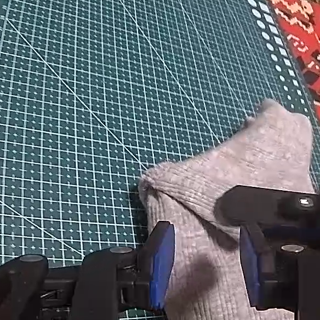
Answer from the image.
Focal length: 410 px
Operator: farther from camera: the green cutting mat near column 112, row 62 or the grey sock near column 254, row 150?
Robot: the green cutting mat
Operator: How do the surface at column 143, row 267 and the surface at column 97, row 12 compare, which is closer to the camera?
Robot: the surface at column 143, row 267
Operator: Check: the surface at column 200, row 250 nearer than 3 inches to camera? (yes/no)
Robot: no
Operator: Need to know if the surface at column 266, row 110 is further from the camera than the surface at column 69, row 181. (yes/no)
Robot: yes
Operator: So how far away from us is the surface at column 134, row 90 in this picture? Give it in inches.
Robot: 10.7 inches
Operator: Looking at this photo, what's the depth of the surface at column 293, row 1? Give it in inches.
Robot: 19.8 inches
